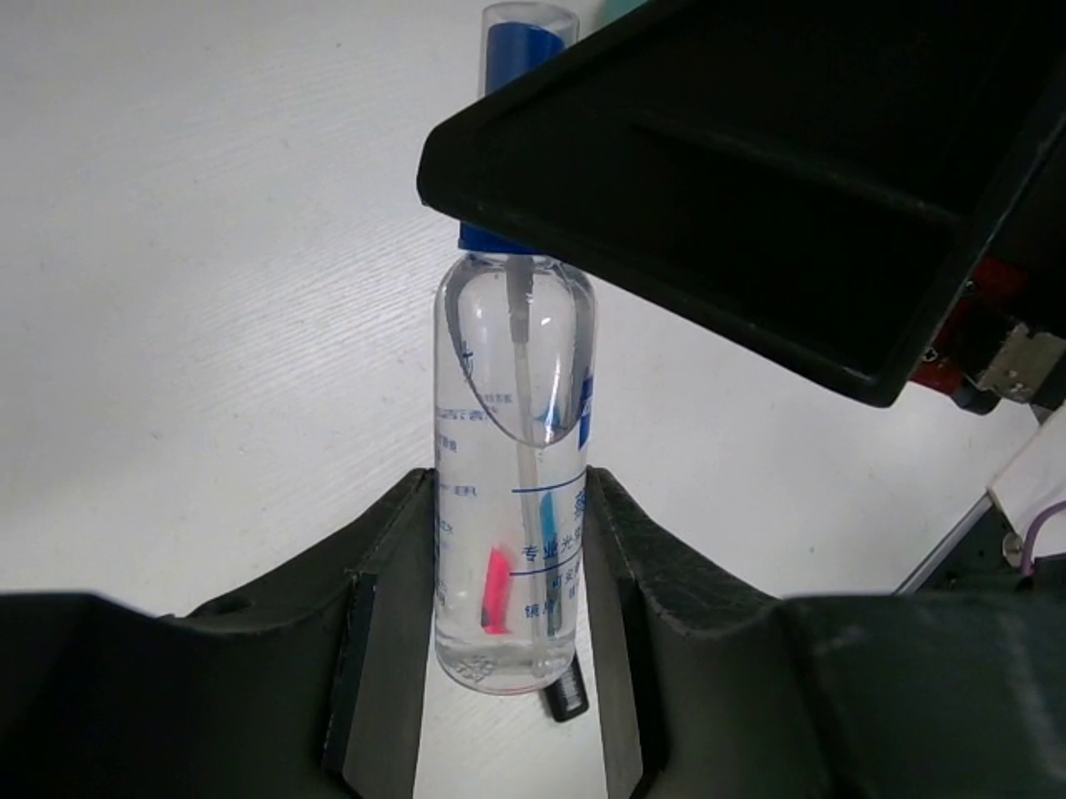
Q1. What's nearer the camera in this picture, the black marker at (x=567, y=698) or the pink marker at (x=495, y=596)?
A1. the pink marker

